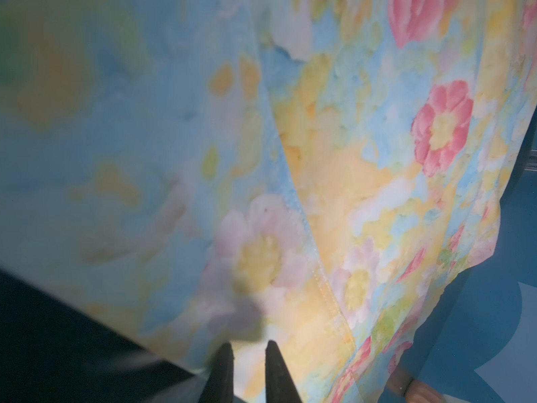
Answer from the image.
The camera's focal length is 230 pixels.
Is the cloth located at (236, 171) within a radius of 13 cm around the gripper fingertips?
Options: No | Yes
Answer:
Yes
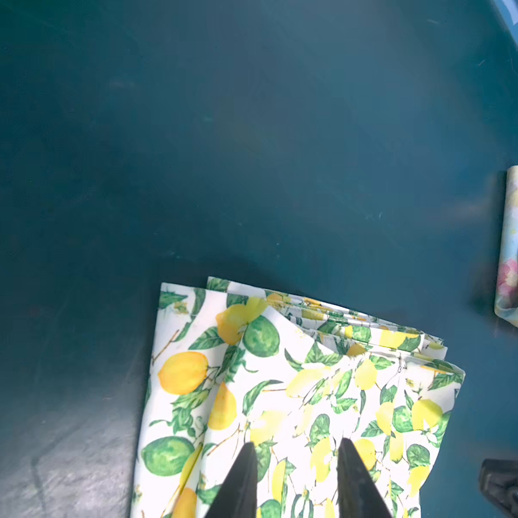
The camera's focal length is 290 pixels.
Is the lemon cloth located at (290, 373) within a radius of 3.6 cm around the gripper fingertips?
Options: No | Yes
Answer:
No
